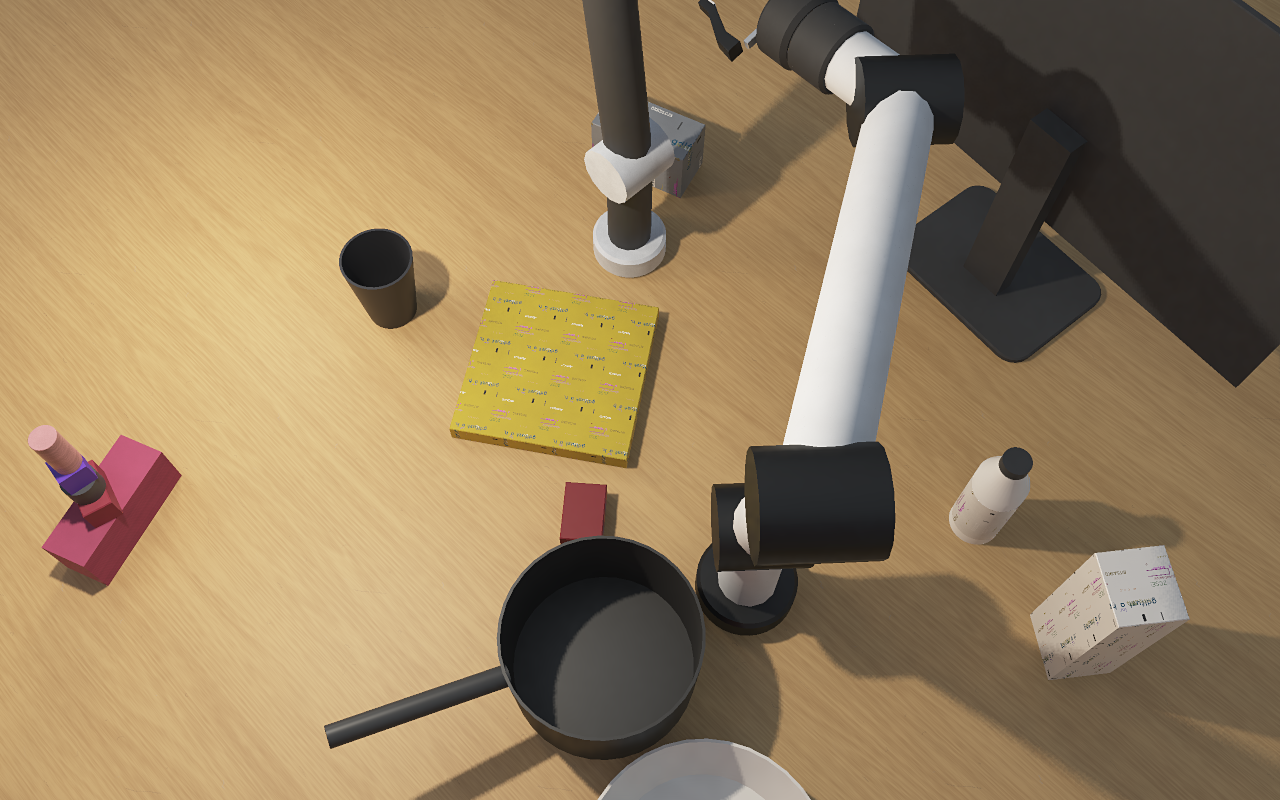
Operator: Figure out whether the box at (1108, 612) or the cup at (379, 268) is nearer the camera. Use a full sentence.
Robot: Out of the cup at (379, 268) and the box at (1108, 612), closest to the camera is the box.
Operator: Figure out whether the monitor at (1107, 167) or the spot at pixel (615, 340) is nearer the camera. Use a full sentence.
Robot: Out of the spot at pixel (615, 340) and the monitor at (1107, 167), closest to the camera is the monitor at (1107, 167).
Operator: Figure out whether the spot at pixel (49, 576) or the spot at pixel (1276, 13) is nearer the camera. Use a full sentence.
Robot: Out of the spot at pixel (1276, 13) and the spot at pixel (49, 576), closest to the camera is the spot at pixel (49, 576).
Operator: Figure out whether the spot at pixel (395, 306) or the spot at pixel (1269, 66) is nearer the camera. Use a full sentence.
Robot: Out of the spot at pixel (1269, 66) and the spot at pixel (395, 306), closest to the camera is the spot at pixel (1269, 66).
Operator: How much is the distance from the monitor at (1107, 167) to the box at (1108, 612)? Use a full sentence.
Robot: The estimated distance from the box at (1108, 612) to the monitor at (1107, 167) is 1.5 ft.
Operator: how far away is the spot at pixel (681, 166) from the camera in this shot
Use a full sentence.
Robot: The spot at pixel (681, 166) appears at a camera distance of 4.7 ft.
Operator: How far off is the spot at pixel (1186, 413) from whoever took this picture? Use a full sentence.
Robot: The scene depth at the spot at pixel (1186, 413) is 4.4 ft.
